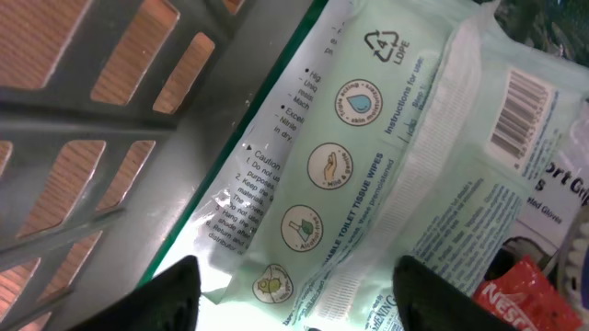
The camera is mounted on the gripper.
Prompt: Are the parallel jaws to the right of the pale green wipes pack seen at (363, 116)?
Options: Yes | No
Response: No

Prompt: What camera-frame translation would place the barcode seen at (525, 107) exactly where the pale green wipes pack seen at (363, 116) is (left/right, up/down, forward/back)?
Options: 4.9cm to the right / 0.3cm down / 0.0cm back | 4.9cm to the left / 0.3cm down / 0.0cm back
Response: 4.9cm to the left / 0.3cm down / 0.0cm back

